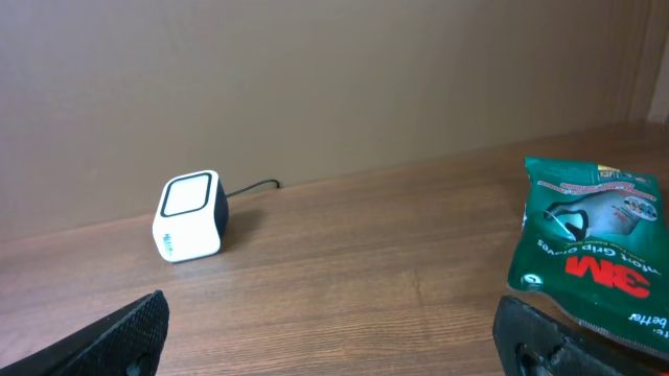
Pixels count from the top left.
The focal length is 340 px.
> Guess how far the pack located at x=591, y=256 is from the lens. A rough figure will do. Don't use digits.
Two hundred ninety-five millimetres
> Which way is the pack located at x=591, y=256, left or right of the gripper jaws?
Right
